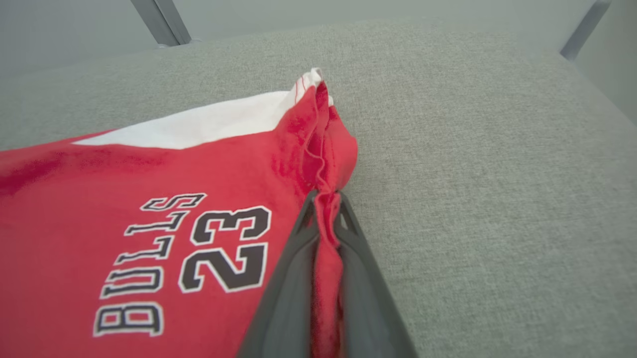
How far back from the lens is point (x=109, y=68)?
Point (x=109, y=68) sits about 0.244 m away.
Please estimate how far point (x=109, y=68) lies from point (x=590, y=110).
0.429 m or so.
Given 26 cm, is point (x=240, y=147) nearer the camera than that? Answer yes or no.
Yes.
